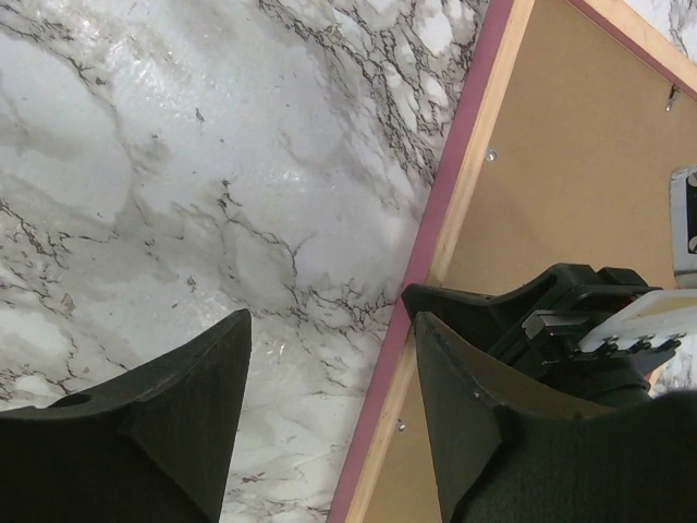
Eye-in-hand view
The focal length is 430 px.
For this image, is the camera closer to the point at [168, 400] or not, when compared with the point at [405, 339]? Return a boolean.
True

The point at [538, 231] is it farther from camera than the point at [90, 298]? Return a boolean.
True

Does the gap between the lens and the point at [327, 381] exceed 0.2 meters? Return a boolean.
True

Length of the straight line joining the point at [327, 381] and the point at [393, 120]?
Around 0.166 meters.

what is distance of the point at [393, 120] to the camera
Around 0.244 meters.

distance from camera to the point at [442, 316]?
Around 0.231 meters.

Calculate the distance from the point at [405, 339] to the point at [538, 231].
Around 0.132 meters.

